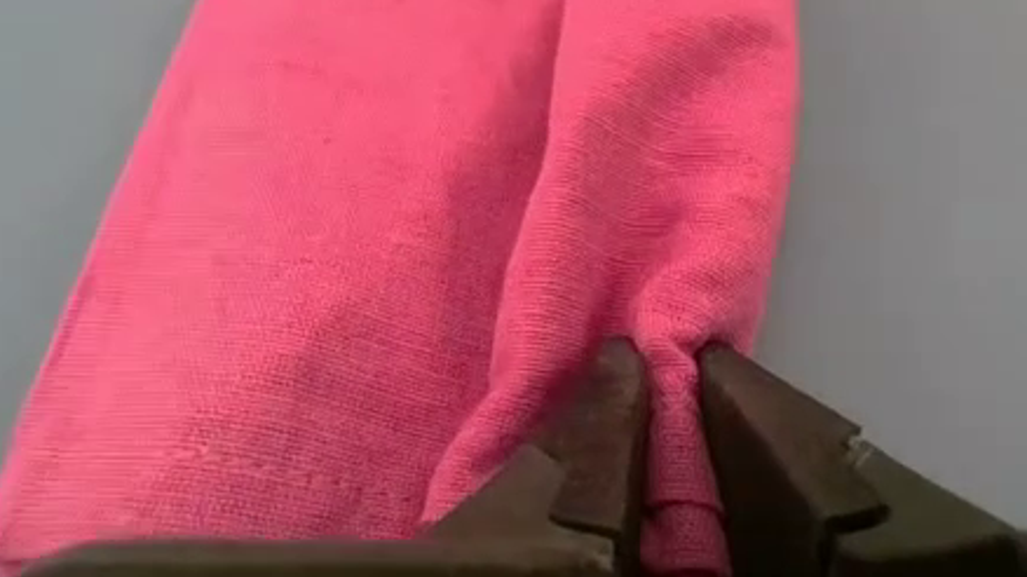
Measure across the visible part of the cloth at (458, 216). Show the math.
True size ≈ 10.7 cm
Edge pixels: (122, 178), (772, 252)
Size in the image = √((772 - 122)² + (252 - 178)²) = 654 px
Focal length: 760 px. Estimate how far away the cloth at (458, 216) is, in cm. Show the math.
Depth = focal length × true size / size in the image = 760 × 10.7 / 654 = 12.4 cm
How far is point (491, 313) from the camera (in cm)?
12.3
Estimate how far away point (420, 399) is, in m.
0.114
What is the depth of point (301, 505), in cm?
10.4
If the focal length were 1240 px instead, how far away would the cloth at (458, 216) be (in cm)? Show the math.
Depth = focal length × true size / size in the image = 1240 × 10.7 / 654 = 20.3 cm
